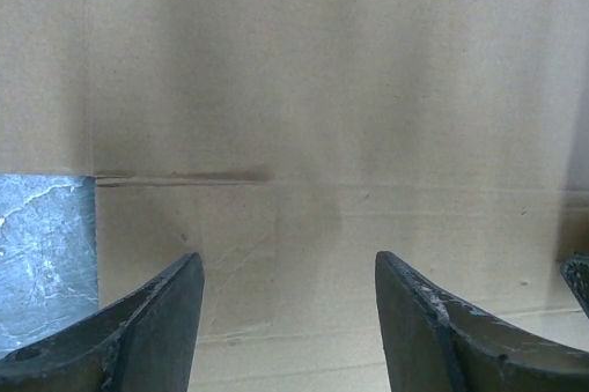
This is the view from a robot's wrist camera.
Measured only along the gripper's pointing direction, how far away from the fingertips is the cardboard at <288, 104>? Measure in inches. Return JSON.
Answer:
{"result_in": 1.7}
